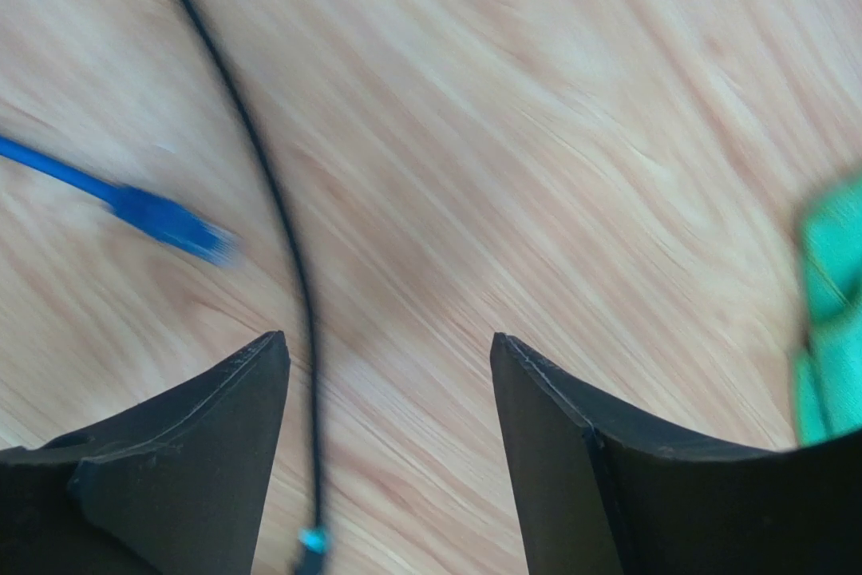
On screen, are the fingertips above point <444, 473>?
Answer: yes
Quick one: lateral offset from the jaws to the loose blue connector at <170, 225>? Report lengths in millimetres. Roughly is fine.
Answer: left 78
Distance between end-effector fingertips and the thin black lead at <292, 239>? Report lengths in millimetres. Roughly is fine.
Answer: 69
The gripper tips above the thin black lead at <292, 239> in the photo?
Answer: no
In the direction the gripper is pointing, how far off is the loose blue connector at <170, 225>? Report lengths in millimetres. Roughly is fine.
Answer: 50
